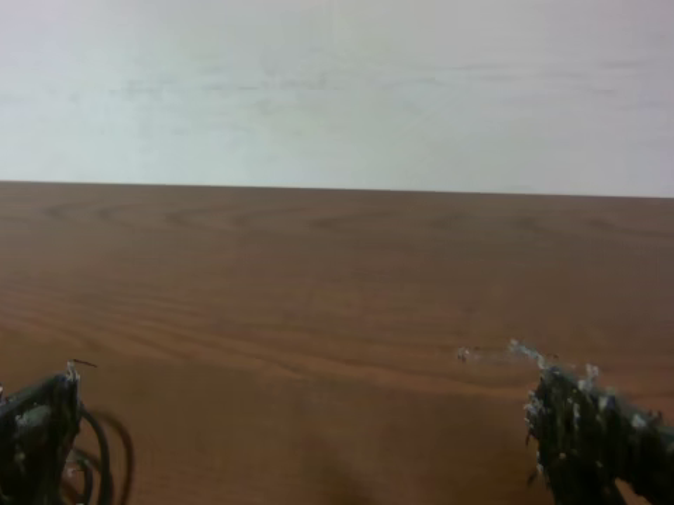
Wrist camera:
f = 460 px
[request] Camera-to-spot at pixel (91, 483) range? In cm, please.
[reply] I'd say 25.8 centimeters.
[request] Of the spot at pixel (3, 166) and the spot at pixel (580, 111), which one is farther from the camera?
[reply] The spot at pixel (3, 166), by depth.
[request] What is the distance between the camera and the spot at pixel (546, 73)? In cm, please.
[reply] 52.9 centimeters, roughly.
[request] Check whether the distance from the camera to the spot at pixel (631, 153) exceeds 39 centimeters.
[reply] yes
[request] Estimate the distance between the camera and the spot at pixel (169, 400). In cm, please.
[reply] Depth: 31.2 centimeters.
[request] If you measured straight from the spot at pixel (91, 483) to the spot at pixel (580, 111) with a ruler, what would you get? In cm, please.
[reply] Estimated: 59.2 centimeters.
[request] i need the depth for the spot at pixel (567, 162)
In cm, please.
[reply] It's roughly 57.5 centimeters from the lens.
